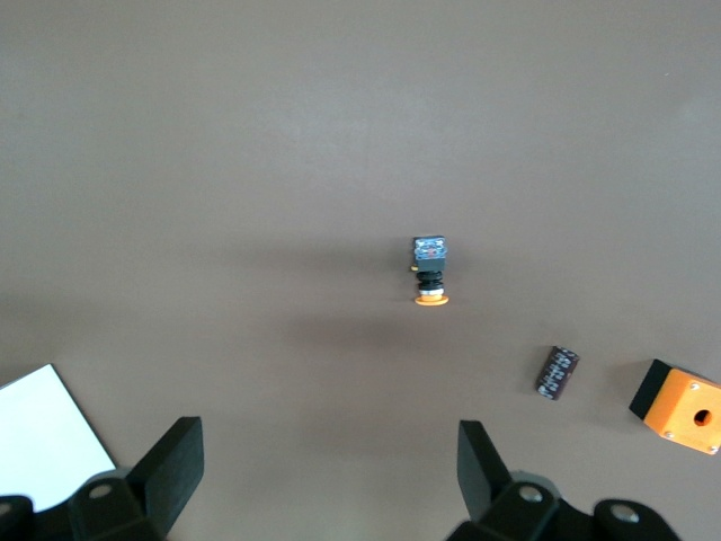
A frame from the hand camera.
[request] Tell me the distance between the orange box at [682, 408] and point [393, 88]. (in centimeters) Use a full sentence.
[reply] The segment joining the orange box at [682, 408] and point [393, 88] has a length of 49.6 centimetres.
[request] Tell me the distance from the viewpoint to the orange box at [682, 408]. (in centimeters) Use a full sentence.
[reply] Looking through the camera, the orange box at [682, 408] is about 50.0 centimetres away.
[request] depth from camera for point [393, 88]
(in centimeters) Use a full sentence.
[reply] Relative to the camera, point [393, 88] sits at a depth of 48.9 centimetres.
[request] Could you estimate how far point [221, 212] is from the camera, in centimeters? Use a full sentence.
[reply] Point [221, 212] appears at a camera distance of 51.9 centimetres.
